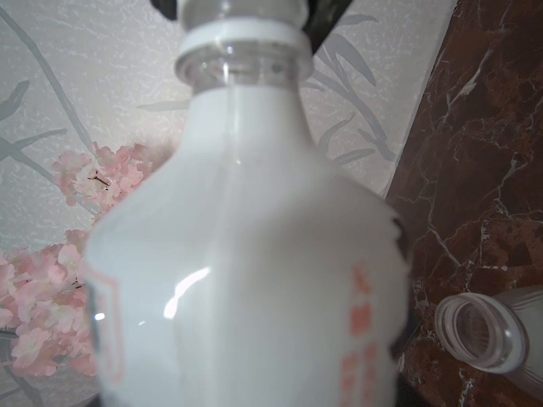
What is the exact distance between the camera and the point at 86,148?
0.486 meters

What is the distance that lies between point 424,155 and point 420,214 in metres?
0.112

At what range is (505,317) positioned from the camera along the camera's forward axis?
141mm

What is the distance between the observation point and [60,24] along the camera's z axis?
425 millimetres

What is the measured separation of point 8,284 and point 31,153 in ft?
1.353

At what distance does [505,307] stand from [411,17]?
0.575 m

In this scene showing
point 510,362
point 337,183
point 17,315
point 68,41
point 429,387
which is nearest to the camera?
point 337,183

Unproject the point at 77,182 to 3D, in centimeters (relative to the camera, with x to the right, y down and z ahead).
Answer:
(-33.4, -3.4, 37.5)

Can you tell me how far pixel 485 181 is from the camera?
346 mm

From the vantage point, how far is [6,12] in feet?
1.343

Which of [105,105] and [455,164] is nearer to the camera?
[455,164]

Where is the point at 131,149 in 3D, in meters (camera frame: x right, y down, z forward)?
(-0.265, -0.095, 0.417)

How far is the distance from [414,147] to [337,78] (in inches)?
8.45

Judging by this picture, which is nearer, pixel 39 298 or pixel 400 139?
pixel 39 298

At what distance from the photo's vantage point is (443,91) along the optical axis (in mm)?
448

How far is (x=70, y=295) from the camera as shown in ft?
0.744

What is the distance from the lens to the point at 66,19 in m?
0.424
